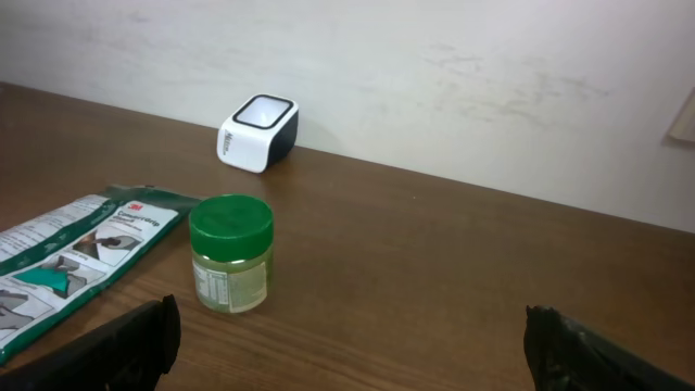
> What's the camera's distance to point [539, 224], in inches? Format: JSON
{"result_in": 20.4}
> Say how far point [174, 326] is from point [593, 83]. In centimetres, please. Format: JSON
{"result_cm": 58.7}
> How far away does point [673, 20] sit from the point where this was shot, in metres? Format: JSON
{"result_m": 0.436}
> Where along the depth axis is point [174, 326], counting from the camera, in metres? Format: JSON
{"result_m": 0.099}
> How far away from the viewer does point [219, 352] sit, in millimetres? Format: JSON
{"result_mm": 269}
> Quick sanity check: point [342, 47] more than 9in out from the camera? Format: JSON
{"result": true}
